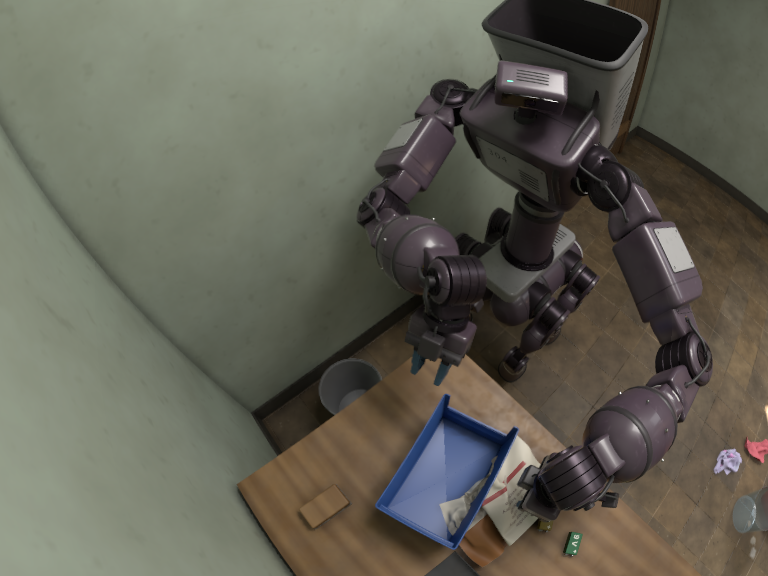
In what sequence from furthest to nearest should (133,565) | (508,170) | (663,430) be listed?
(508,170), (663,430), (133,565)

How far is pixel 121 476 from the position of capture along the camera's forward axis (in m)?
0.33

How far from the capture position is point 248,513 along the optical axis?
62.4 cm

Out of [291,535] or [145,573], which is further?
[291,535]

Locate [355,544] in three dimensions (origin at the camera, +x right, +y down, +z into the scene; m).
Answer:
(-0.054, 0.485, 0.578)

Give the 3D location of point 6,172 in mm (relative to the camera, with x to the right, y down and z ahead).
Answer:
(-622, -190, 353)

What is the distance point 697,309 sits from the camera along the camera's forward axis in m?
1.62

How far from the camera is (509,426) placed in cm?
69.5

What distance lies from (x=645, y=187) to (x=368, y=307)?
94.45 inches

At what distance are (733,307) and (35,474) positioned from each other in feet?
9.48

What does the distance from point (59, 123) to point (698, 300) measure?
2.82 meters

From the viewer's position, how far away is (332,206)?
1.07 metres

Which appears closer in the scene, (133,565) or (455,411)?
(133,565)

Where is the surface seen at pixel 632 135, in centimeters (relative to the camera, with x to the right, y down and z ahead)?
(236.1, -144.9, 273.1)

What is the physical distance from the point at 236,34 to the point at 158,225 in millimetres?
459

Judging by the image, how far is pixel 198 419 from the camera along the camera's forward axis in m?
0.76

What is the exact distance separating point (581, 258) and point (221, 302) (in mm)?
1239

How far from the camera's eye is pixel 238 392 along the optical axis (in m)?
1.31

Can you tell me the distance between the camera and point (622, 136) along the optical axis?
2.43m

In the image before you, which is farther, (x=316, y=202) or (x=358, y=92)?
(x=316, y=202)

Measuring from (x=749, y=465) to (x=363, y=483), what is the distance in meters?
2.00

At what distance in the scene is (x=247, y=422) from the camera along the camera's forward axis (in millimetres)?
1264

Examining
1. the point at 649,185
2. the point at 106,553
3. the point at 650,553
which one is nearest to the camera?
the point at 106,553
